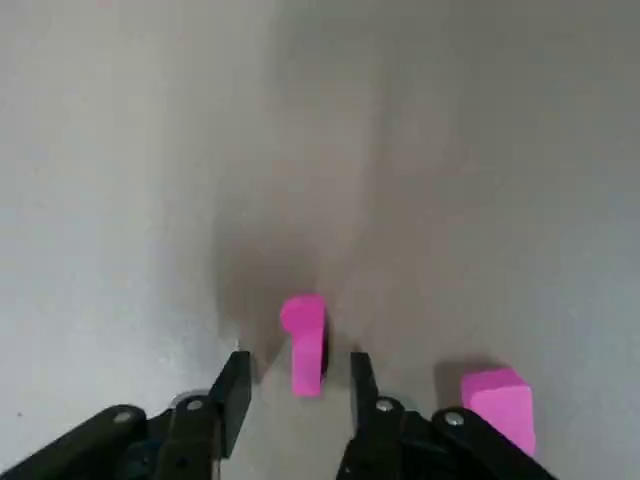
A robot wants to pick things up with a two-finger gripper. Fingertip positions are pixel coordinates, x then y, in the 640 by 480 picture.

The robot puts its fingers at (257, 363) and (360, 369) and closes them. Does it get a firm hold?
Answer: Yes

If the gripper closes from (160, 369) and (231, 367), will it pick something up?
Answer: No

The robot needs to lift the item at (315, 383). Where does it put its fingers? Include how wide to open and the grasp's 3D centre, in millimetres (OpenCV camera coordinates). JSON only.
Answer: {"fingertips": [[258, 338], [349, 345]], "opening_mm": 37, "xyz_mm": [-7, 39, 156]}

